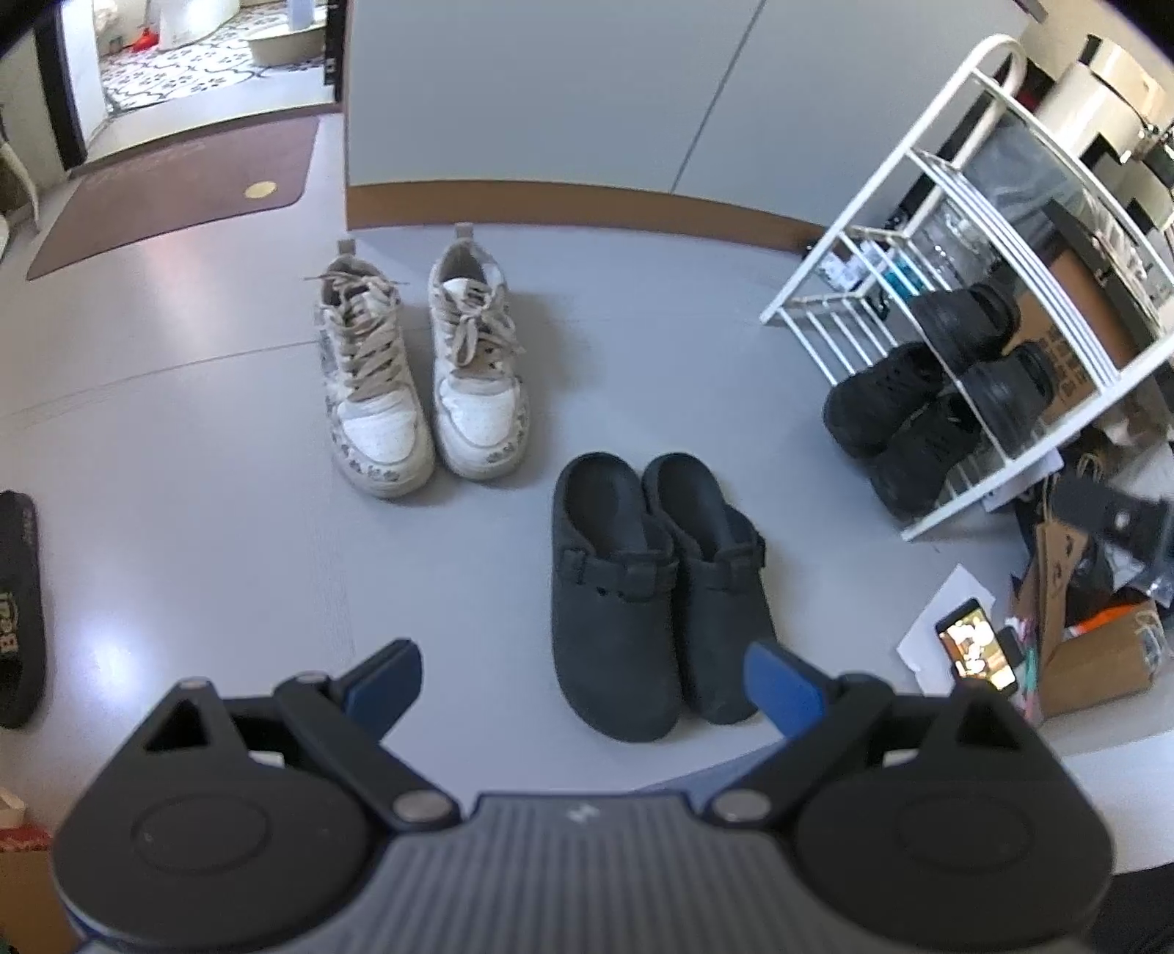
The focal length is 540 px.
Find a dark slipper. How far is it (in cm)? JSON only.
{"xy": [613, 577], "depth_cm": 47.0}
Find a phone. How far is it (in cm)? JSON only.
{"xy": [968, 637], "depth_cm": 61.3}
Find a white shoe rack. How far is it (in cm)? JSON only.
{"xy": [841, 329], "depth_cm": 85.6}
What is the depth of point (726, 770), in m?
0.51
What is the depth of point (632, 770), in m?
0.49
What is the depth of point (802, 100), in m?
0.59
